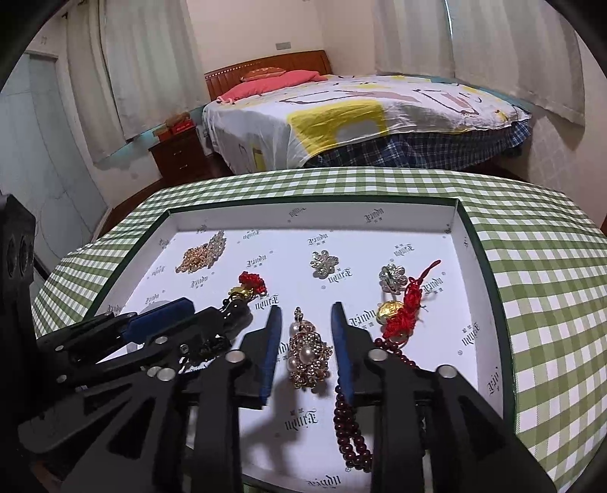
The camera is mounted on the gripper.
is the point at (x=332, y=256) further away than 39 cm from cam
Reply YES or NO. NO
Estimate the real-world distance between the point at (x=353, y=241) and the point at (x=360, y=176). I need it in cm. 17 cm
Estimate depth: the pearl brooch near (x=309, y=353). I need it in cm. 12 cm
